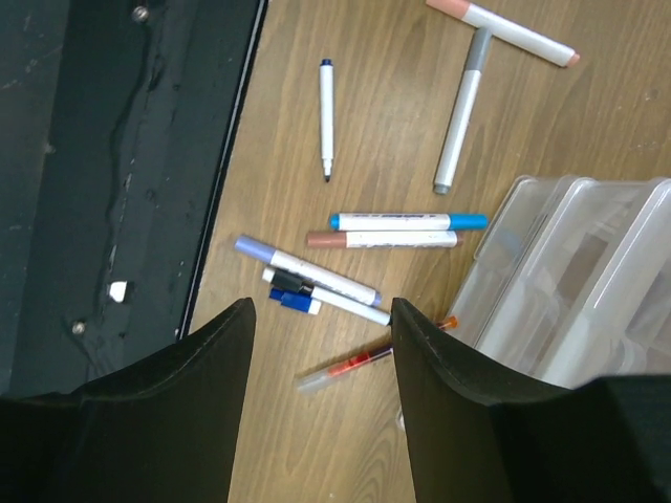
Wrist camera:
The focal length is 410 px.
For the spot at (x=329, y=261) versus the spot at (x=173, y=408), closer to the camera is the spot at (x=173, y=408).
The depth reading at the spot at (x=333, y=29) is 12 in.
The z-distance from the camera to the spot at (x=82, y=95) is 12 in.
